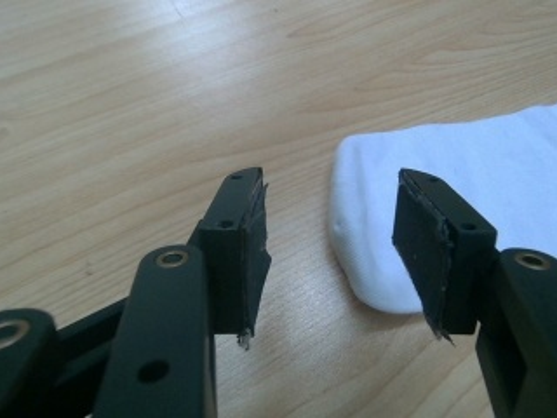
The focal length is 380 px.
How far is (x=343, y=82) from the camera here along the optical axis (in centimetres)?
19.9

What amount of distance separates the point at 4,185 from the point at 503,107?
0.24m

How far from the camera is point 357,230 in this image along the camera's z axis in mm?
153

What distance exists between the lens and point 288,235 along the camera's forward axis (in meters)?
0.16

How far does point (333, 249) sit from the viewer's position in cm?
15.3

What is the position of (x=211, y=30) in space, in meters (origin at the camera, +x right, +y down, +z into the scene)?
(-0.039, -0.104, 0.223)

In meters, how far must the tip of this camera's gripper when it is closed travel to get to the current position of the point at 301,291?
0.05

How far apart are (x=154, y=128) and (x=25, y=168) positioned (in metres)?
0.06

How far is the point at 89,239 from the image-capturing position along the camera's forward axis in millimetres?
160

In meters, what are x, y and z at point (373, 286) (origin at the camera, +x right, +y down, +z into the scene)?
(0.036, 0.030, 0.142)

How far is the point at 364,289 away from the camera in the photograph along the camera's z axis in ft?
0.47

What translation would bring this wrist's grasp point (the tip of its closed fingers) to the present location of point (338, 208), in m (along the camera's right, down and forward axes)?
(0.008, -0.002, 0.050)

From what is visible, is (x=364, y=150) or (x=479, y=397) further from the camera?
(x=364, y=150)

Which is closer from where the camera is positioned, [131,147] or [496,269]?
[496,269]

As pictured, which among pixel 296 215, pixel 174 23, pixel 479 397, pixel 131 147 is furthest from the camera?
pixel 174 23

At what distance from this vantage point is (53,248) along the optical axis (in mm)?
158

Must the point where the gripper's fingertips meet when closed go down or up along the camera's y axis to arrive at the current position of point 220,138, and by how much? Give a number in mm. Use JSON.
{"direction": "up", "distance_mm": 36}

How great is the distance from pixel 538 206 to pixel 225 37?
18.4 centimetres

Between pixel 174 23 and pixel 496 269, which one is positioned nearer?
pixel 496 269

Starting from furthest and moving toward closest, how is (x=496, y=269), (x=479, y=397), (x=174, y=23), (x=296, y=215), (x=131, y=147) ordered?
(x=174, y=23) > (x=131, y=147) > (x=296, y=215) > (x=479, y=397) > (x=496, y=269)

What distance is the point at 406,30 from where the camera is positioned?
8.60 inches

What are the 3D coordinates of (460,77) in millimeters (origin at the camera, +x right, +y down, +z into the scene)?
(99, -72, 198)

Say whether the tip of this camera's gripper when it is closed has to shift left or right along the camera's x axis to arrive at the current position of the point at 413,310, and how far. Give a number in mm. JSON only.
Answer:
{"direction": "right", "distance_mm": 32}

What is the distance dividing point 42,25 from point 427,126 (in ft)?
0.74

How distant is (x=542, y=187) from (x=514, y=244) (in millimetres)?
32

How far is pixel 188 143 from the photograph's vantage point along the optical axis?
18.2 cm

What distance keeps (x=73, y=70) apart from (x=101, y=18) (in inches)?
1.77
